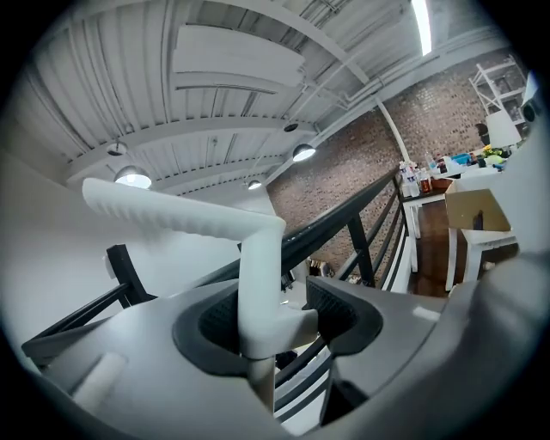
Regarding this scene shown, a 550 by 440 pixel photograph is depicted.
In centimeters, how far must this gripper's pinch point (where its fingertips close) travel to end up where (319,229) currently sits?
27.5

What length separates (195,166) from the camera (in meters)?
3.22

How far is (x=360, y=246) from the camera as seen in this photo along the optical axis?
0.51 m

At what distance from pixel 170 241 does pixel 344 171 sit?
250.56 inches

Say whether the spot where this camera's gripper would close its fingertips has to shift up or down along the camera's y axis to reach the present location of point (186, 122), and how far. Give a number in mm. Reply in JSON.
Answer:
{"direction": "up", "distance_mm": 1605}

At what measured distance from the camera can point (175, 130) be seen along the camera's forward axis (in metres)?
1.54

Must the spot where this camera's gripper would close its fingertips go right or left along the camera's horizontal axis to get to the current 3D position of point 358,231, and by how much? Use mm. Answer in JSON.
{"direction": "right", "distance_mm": 351}

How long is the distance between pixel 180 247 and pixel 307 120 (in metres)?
6.10

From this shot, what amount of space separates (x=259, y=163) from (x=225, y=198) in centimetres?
219.8

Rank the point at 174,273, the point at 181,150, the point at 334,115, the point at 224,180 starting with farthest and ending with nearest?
the point at 224,180
the point at 174,273
the point at 334,115
the point at 181,150

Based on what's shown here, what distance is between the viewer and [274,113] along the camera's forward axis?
7.935ft

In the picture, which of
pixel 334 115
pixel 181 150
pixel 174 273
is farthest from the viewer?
pixel 174 273

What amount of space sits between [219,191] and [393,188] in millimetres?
6025

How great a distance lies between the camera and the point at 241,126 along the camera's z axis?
2.14m

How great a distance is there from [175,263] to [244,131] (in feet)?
16.58

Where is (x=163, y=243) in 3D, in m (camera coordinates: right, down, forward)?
(-4.236, 1.074, 3.968)

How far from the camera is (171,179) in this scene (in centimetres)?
301.2

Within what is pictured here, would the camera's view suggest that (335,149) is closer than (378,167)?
No

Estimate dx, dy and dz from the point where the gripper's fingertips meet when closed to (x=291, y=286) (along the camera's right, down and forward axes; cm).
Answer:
(82.6, 368.0, 615.9)

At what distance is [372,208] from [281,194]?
12.428ft

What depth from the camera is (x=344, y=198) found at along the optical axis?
3577mm

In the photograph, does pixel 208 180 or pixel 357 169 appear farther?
pixel 208 180

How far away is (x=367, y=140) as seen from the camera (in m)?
2.49

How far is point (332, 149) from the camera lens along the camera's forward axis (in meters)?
3.34

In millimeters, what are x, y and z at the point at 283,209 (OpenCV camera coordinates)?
(351, -292, 6155)

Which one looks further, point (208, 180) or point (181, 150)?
point (208, 180)

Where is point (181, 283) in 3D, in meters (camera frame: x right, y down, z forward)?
(-3.617, 2.618, 4.031)
